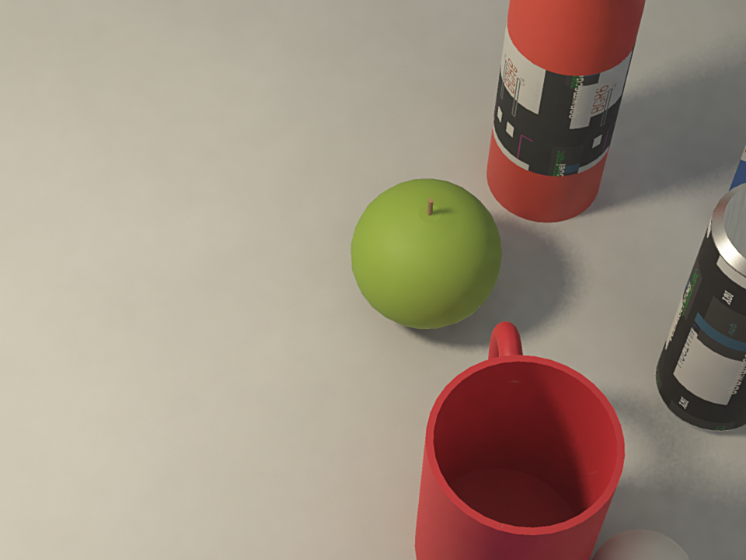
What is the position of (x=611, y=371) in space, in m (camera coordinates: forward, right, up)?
(0.701, 0.116, -0.044)

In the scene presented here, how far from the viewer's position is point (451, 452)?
63.3 cm

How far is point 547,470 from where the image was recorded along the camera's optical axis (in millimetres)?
654

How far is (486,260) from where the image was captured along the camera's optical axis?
0.673m

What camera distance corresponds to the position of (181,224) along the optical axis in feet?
2.439

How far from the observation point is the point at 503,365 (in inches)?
23.05

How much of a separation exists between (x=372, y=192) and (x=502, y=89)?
0.099 m

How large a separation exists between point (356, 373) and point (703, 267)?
0.595 feet

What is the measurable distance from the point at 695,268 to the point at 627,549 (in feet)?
0.399

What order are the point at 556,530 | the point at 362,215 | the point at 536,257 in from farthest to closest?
the point at 536,257 → the point at 362,215 → the point at 556,530

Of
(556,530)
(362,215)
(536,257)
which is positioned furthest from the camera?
(536,257)

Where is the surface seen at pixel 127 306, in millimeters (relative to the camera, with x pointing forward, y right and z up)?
(716, -122, -13)

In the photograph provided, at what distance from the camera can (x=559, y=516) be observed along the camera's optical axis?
2.150 ft

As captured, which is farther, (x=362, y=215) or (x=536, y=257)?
(x=536, y=257)

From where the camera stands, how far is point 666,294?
2.380 ft

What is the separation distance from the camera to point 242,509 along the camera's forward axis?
0.659 metres

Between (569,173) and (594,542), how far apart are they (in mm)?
200

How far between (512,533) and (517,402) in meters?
0.082

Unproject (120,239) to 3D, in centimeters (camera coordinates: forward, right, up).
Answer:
(73.8, -12.9, 2.0)

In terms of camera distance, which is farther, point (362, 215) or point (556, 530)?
point (362, 215)

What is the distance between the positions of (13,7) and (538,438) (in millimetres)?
403

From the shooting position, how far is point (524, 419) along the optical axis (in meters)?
0.625
